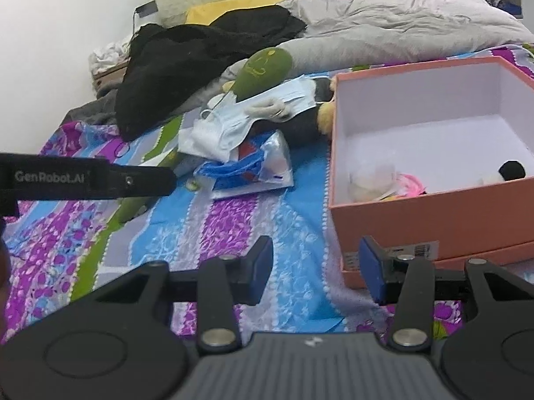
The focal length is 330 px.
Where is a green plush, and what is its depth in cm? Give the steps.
Location: (267, 69)
Opposite edges: (232, 85), (291, 57)
Size in the image = sqrt((291 - 232)^2 + (85 - 57)^2) = 65 px
Physical size ≈ 12.2 cm
Distance = focal length * physical size / size in the image = 330 * 12.2 / 65 = 61.9 cm
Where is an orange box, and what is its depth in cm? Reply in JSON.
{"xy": [445, 122], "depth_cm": 56.4}
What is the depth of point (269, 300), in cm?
34.0
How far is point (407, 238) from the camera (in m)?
0.29
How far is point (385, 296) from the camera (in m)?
0.09
